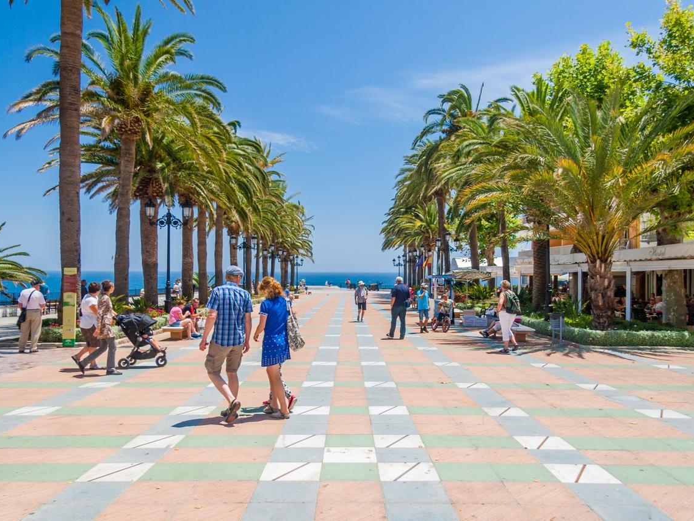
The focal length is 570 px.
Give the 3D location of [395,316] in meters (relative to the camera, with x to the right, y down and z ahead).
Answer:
(1.42, 1.64, 16.56)

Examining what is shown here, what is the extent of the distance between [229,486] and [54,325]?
12628 mm

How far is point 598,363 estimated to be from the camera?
12.1 m

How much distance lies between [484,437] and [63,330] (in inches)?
455

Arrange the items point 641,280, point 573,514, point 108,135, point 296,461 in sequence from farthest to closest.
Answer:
point 641,280
point 108,135
point 296,461
point 573,514

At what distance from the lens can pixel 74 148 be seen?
15491mm

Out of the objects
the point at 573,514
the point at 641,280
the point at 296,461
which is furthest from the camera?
the point at 641,280

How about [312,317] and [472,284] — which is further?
[472,284]

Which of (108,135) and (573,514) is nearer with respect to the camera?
(573,514)

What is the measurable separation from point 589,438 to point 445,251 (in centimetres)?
2900

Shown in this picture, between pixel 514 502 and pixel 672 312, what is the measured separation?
15.6 m

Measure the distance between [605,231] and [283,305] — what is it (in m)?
11.5

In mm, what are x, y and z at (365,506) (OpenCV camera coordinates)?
(143, 1917, 4440)

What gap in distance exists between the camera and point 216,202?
25252 mm

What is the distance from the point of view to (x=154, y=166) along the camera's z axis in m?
22.1

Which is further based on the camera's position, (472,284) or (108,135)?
(472,284)

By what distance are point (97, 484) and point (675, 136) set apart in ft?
49.1

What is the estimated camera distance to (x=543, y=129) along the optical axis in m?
15.5

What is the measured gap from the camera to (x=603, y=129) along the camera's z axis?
14802 millimetres

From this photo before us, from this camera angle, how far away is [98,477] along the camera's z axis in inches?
199

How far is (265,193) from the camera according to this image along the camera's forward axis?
35947 mm

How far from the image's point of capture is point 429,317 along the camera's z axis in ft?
85.6

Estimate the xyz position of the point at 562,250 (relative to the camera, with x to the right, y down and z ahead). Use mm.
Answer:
(14108, -678, 37032)
